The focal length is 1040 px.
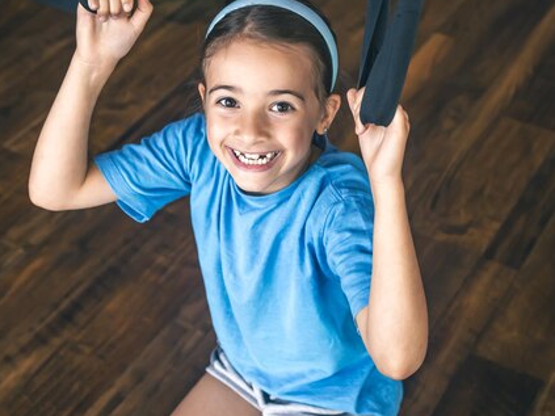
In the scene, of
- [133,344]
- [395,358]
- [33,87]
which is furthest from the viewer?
[33,87]

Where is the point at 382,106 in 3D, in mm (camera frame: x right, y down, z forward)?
(96, -92, 951)

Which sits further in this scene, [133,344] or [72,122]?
[133,344]

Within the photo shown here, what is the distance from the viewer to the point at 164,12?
2.59 metres

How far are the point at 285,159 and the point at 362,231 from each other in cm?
13

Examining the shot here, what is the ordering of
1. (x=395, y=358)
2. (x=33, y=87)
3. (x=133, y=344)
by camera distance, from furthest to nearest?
1. (x=33, y=87)
2. (x=133, y=344)
3. (x=395, y=358)

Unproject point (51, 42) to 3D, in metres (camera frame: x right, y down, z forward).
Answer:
(-0.54, -0.39, 2.45)

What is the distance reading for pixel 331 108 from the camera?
1284mm

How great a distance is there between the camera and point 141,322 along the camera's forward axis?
5.92 ft

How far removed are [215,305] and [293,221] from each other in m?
0.20

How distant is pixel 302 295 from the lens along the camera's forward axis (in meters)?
1.28

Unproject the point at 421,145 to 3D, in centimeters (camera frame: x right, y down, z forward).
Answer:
(30, -13, 221)

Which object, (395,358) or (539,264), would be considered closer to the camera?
(395,358)

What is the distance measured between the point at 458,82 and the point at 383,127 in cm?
142

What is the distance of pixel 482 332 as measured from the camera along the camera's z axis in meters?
1.81

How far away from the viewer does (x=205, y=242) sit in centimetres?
135

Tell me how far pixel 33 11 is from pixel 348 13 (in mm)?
787

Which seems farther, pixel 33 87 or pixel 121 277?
pixel 33 87

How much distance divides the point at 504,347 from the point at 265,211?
689 mm

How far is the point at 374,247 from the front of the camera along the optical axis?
109 centimetres

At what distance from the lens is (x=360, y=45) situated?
8.15 feet

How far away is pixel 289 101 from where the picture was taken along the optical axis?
1.20 m

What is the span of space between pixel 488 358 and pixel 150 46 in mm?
1152
